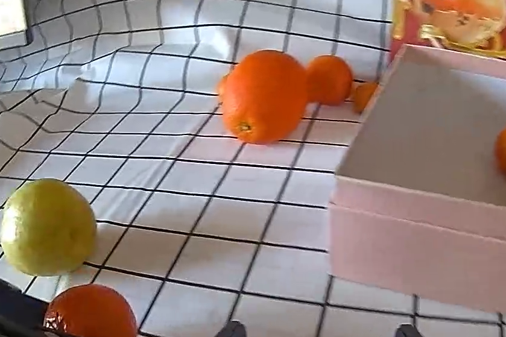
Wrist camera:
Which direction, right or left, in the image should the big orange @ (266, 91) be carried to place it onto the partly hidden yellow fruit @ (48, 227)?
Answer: left
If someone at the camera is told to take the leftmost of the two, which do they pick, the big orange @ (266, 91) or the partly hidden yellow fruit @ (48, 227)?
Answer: the partly hidden yellow fruit
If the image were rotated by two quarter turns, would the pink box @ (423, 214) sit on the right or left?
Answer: left
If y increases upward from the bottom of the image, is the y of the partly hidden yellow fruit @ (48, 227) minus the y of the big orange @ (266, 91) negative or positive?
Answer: negative
